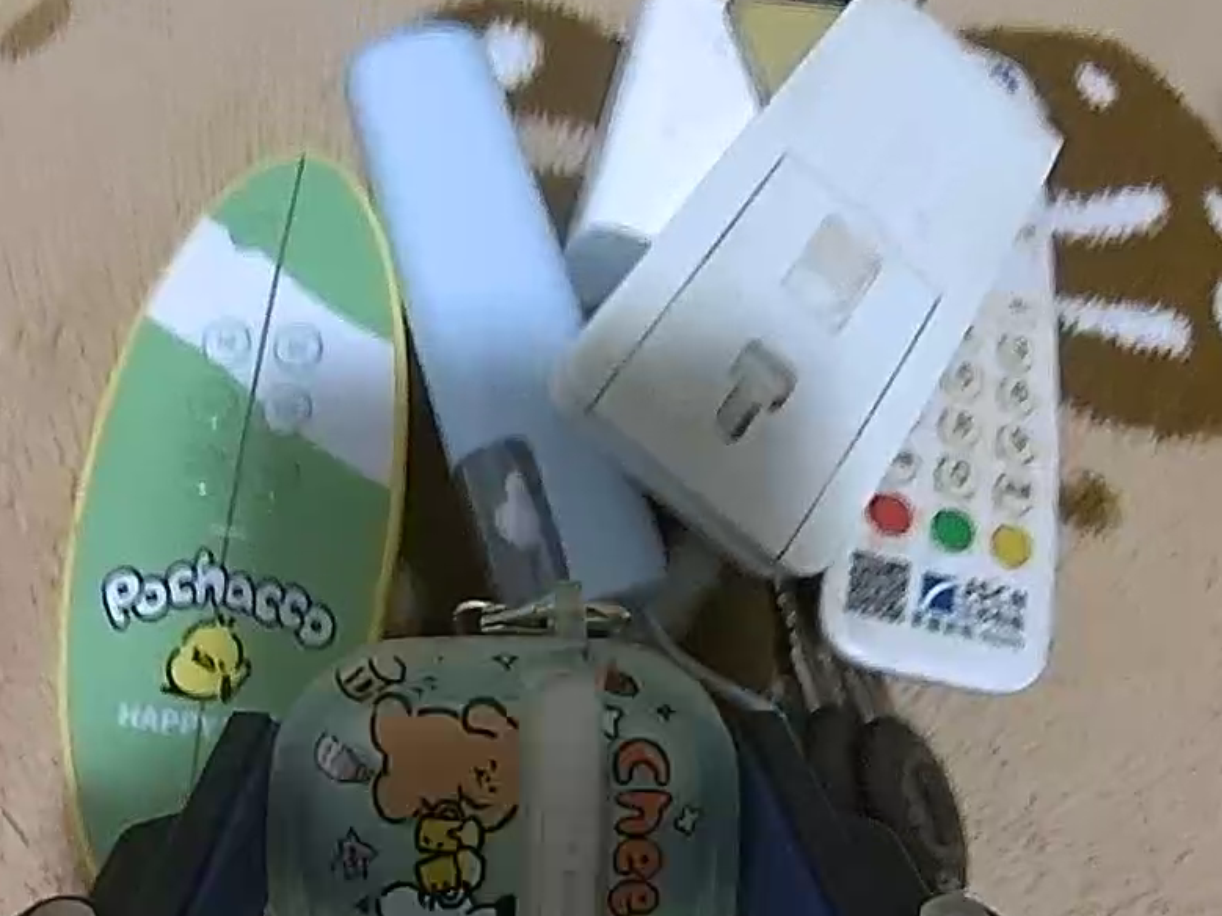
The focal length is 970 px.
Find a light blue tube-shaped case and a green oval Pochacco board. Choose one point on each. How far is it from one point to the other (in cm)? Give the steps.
Light blue tube-shaped case: pixel (488, 309), depth ≈ 15.4 cm
Green oval Pochacco board: pixel (239, 479), depth ≈ 15.9 cm
Offset across the image ≈ 5.0 cm
Depth offset = 15.9 − 15.4 = 0.5 cm
Total distance = √(offset across the image² + depth offset²) = √(5.0² + 0.5²) = 5.0 cm
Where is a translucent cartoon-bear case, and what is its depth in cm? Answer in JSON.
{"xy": [502, 857], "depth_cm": 10.1}
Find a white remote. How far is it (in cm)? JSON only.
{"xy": [968, 526], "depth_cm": 15.0}
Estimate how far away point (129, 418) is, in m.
0.163
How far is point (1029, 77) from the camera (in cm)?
19.9
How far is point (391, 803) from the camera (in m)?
0.102
